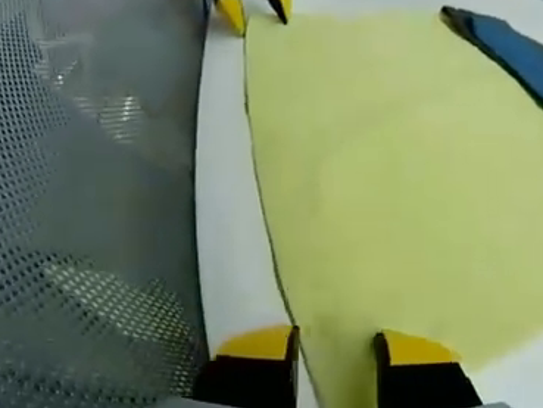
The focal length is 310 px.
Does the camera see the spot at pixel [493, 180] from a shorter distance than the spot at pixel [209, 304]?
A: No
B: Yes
A

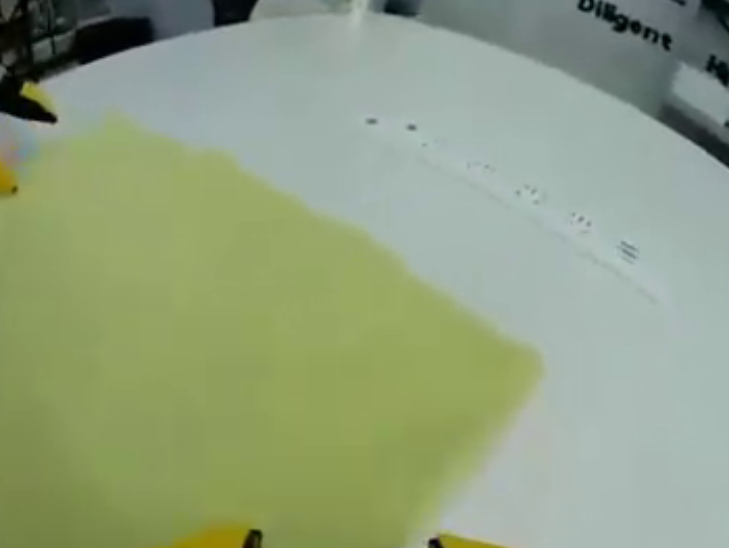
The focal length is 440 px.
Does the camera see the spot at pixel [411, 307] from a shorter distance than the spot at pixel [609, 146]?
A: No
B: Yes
B

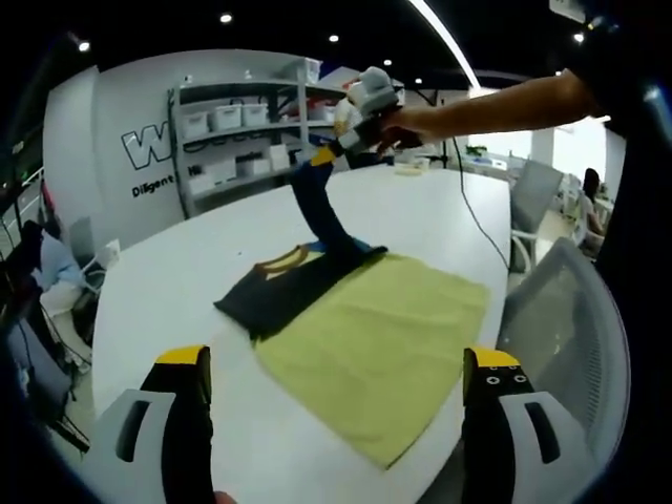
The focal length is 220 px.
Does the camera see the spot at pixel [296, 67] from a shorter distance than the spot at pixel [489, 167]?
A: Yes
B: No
A

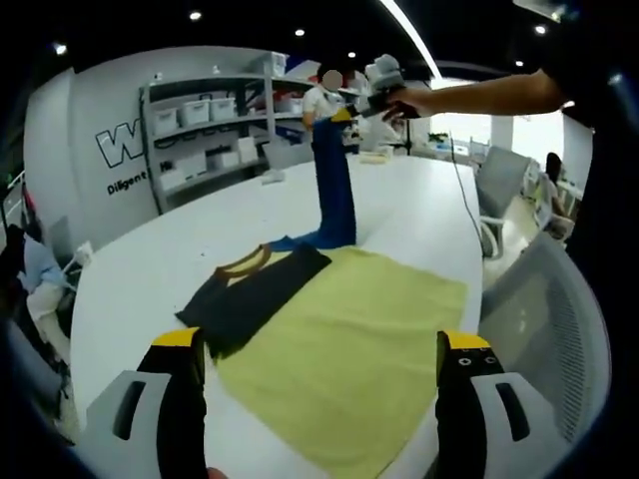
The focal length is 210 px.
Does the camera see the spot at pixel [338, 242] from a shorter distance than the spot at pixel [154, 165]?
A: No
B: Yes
B

